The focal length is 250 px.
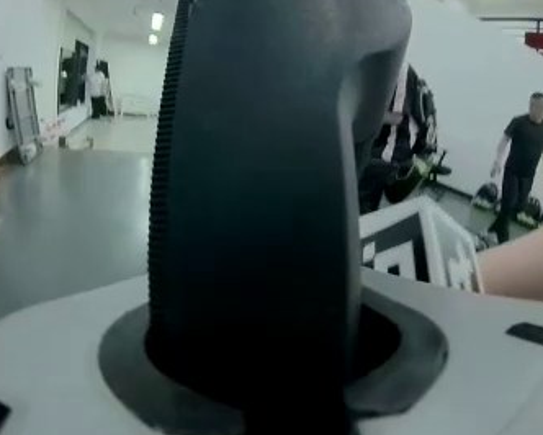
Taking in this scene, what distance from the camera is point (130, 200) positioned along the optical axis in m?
2.161

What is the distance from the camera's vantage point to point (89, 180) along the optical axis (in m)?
2.294

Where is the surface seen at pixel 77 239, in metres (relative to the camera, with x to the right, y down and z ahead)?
(-1.320, 0.233, 1.504)

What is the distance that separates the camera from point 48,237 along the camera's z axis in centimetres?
141.3

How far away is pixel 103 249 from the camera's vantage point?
152.0 centimetres

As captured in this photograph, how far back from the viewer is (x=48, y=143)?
107.49 inches

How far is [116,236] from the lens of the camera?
167.2 cm

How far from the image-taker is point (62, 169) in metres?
2.347

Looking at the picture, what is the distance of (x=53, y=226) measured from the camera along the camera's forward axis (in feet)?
5.007

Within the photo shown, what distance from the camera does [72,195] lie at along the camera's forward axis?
1.954 meters

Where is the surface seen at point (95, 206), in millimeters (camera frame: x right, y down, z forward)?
(-1516, -8, 1918)

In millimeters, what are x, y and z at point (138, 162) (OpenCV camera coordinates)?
(-1826, -664, 3079)
